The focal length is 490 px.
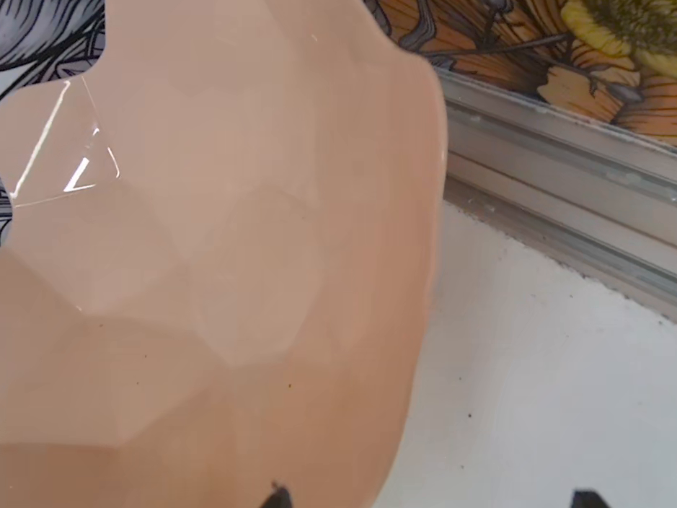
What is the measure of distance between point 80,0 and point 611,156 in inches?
10.91

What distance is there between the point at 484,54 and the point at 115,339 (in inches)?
8.76

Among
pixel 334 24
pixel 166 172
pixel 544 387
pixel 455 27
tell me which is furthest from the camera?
pixel 166 172

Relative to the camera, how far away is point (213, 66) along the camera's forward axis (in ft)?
0.802

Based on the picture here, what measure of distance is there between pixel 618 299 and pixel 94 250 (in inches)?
9.90

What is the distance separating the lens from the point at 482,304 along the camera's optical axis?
0.184 meters

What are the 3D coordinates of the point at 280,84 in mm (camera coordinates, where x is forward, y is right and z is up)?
(232, -25, 73)

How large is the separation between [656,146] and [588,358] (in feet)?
0.349

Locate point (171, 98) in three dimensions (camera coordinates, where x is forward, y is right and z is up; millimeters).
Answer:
(258, -79, 72)

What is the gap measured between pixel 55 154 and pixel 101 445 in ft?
0.440

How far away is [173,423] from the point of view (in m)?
0.240

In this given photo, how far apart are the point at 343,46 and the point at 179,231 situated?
0.440 feet

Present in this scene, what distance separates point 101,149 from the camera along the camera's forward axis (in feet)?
0.898

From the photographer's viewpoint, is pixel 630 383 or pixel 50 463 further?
pixel 50 463

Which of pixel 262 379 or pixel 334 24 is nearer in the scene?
pixel 334 24

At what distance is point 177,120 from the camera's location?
0.858 feet

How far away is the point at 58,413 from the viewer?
250mm

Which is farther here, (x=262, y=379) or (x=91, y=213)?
(x=91, y=213)

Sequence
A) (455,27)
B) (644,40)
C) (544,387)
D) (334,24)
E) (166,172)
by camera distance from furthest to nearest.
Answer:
1. (166,172)
2. (455,27)
3. (334,24)
4. (544,387)
5. (644,40)

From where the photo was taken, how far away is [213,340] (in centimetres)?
25.4

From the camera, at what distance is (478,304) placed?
7.31 inches

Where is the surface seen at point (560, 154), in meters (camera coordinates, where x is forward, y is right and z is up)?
(0.215, 0.107, 0.044)

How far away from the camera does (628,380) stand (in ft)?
0.495
